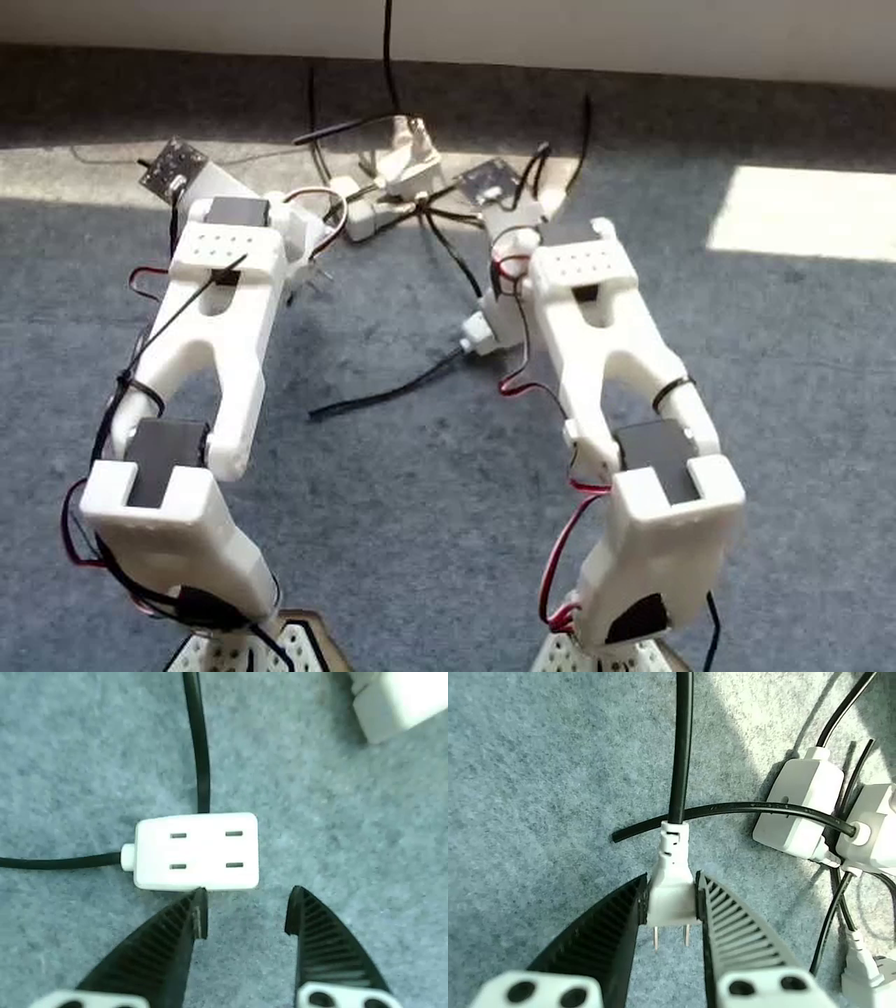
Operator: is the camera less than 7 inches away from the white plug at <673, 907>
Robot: yes
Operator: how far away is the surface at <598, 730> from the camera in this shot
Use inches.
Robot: 5.7
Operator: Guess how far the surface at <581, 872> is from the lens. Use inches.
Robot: 6.2
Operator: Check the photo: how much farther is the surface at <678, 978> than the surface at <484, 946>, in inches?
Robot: 1.5
